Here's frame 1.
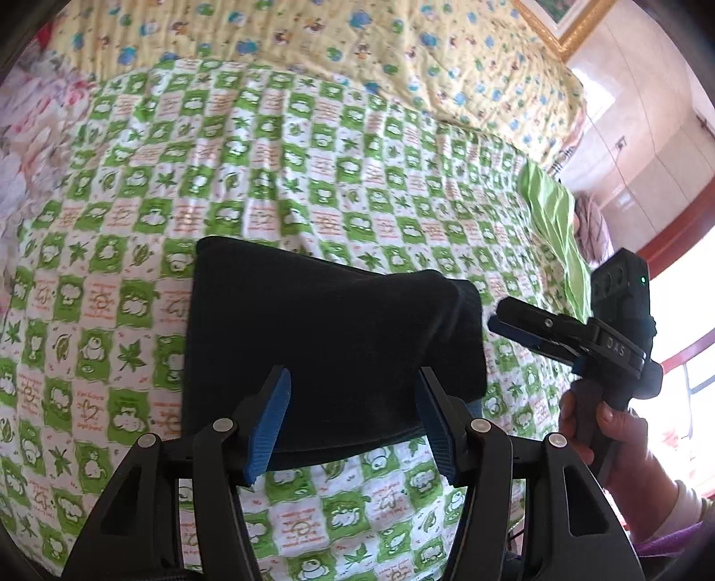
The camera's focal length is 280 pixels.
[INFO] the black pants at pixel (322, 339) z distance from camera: 0.169 metres
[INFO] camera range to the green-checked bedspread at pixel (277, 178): 0.293 metres
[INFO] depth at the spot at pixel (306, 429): 0.151 metres
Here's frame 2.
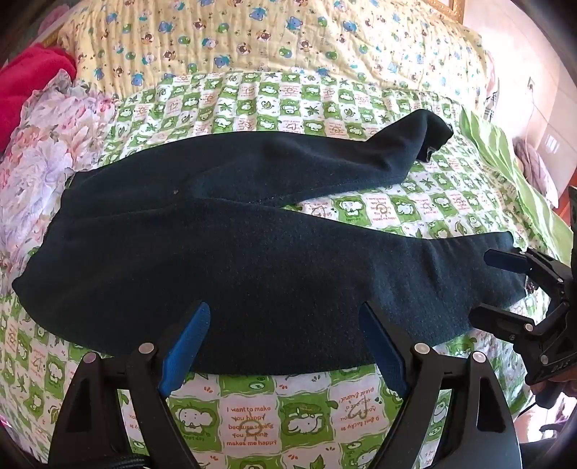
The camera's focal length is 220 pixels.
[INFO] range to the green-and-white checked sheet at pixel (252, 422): 0.118 metres
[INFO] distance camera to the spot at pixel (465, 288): 0.182 metres
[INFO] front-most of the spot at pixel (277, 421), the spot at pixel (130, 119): The spot at pixel (277, 421)
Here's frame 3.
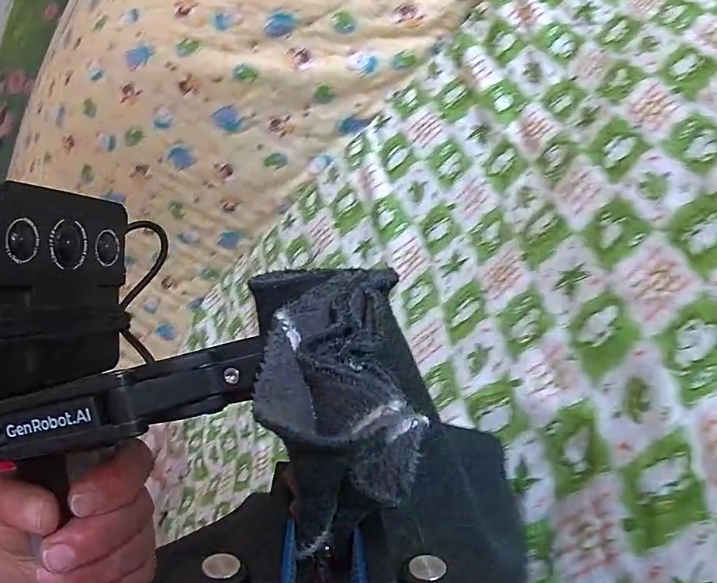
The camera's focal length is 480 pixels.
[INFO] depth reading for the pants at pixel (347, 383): 0.102 metres
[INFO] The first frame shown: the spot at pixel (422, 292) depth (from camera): 0.193 metres
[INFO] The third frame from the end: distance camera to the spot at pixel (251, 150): 0.286 metres
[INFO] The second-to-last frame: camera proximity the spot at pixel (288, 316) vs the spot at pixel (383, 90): The spot at pixel (288, 316)
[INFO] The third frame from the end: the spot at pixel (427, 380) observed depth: 0.103 metres
